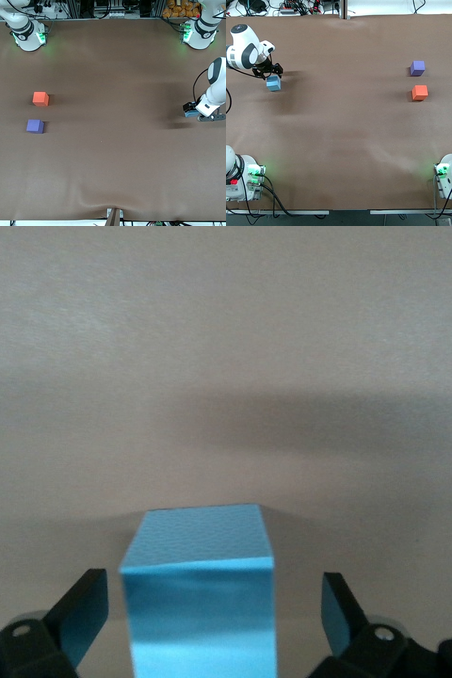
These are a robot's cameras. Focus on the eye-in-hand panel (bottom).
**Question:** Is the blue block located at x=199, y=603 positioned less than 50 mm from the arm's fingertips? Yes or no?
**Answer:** Yes

